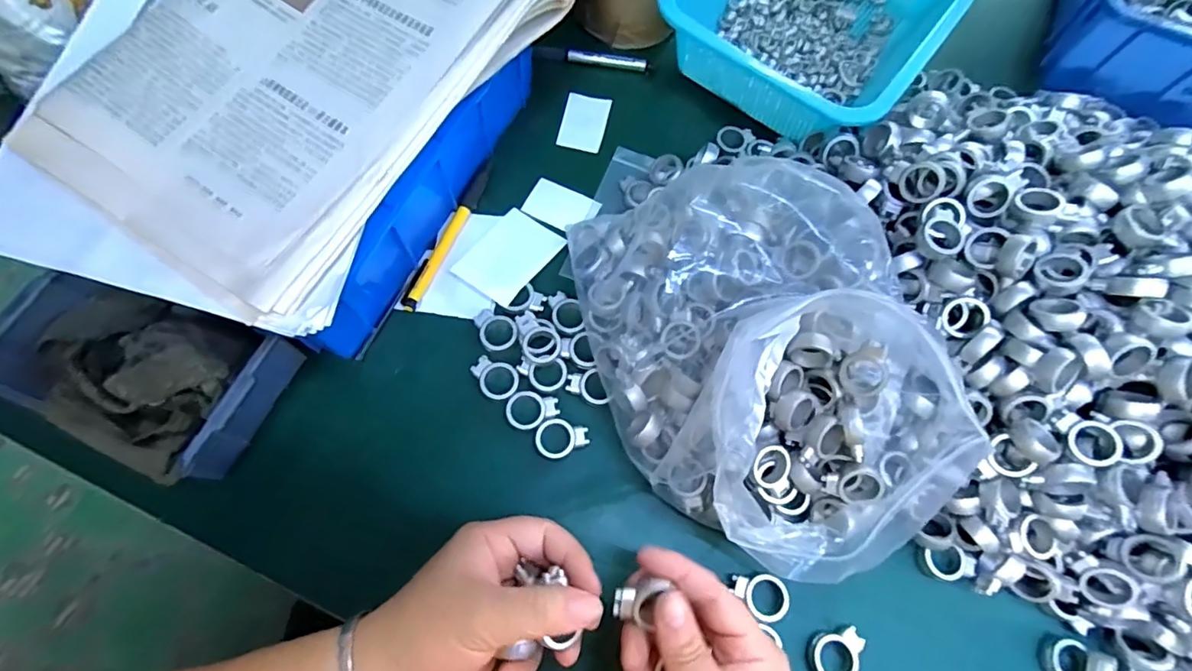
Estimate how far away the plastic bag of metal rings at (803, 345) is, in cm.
34.4
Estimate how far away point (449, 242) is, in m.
0.399
